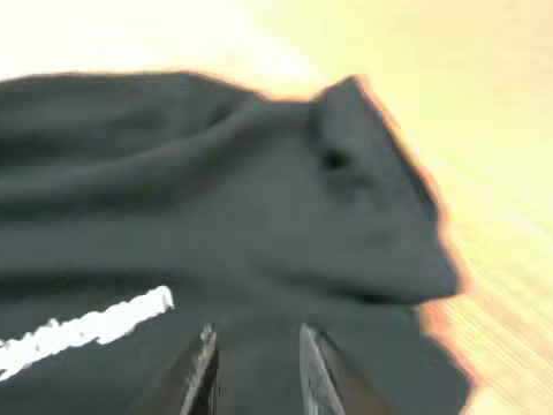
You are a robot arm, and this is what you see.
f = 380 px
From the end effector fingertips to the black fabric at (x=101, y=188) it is 10.5 centimetres.
